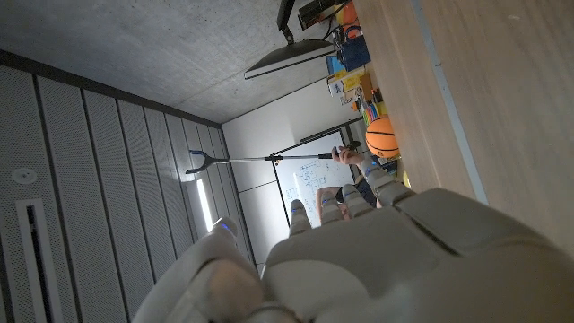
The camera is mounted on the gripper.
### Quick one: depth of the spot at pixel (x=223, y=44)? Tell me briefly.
Seen from the camera, the spot at pixel (x=223, y=44) lies at a depth of 135.6 cm.

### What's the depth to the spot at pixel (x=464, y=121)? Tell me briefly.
From where the picture was taken, the spot at pixel (x=464, y=121) is about 21.2 cm away.

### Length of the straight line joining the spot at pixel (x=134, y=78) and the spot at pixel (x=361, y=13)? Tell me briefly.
Going straight from the spot at pixel (x=134, y=78) to the spot at pixel (x=361, y=13) covers 161.1 cm.

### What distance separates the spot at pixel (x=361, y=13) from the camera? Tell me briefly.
The camera sees the spot at pixel (x=361, y=13) at a depth of 45.8 cm.

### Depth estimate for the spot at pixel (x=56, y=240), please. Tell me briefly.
Looking through the camera, the spot at pixel (x=56, y=240) is about 94.9 cm away.

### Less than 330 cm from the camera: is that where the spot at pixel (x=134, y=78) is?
Yes

